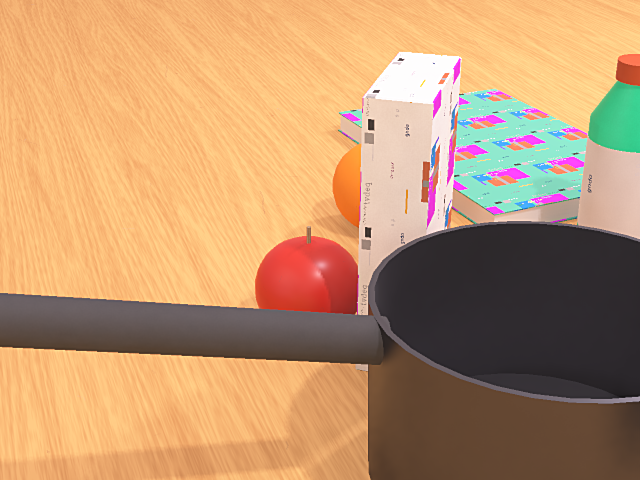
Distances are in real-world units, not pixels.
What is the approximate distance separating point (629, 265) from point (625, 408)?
15.2cm

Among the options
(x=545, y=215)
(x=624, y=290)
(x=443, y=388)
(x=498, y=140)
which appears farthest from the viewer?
(x=498, y=140)

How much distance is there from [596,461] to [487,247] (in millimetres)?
166

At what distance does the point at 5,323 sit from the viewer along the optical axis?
1.393 feet

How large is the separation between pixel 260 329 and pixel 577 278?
0.201m

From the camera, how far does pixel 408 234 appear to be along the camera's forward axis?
0.569 metres

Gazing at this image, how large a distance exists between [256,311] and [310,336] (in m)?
0.025

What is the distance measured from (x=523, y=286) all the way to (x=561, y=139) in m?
0.356

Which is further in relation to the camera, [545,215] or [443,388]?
[545,215]

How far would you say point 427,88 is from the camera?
556mm

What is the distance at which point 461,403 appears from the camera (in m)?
0.436

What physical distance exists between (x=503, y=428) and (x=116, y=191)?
488 mm

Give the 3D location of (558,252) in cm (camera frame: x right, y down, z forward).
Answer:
(12.6, 0.7, 57.1)

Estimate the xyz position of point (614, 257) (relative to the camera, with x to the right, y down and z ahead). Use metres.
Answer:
(0.152, 0.009, 0.560)

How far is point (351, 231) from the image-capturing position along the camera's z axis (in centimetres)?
78.1

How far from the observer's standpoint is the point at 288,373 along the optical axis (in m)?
0.610

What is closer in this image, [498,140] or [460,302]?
[460,302]

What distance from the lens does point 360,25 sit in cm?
131.7

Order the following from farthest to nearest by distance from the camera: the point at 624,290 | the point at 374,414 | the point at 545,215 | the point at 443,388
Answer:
1. the point at 545,215
2. the point at 624,290
3. the point at 374,414
4. the point at 443,388

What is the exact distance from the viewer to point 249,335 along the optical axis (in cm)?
45.3

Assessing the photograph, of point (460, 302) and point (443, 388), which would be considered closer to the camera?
point (443, 388)

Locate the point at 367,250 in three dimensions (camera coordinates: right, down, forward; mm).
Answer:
(25, 6, 579)

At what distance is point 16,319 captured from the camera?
426 mm
